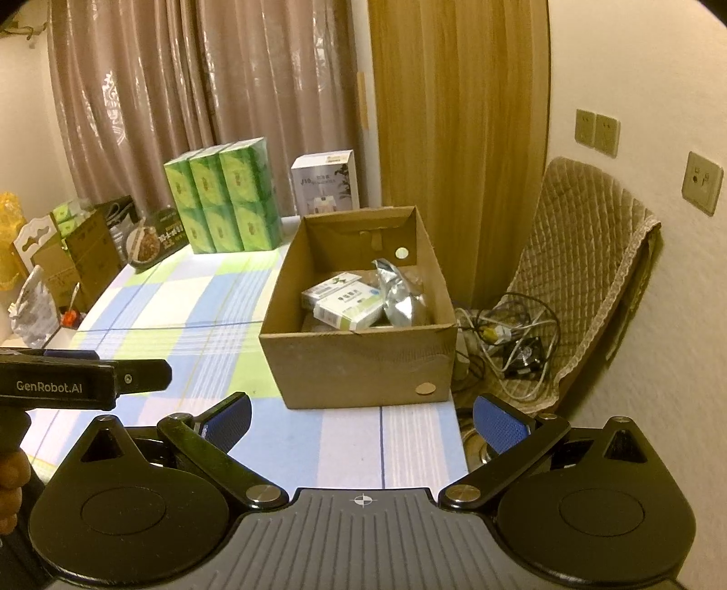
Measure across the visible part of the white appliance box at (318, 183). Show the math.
Actual size: about 15.2 cm
Edges: (292, 187), (357, 178)
Size in pixels = sqrt((357 - 292)^2 + (187 - 178)^2) = 66 px
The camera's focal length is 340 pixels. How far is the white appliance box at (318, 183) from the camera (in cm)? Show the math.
Distance = focal length * actual size / size in pixels = 340 * 15.2 / 66 = 78.3 cm
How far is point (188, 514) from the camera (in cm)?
4.6
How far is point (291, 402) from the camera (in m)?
0.420
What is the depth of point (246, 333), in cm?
56.3
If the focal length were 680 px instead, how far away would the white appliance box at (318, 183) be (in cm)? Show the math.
Distance = focal length * actual size / size in pixels = 680 * 15.2 / 66 = 156.6 cm
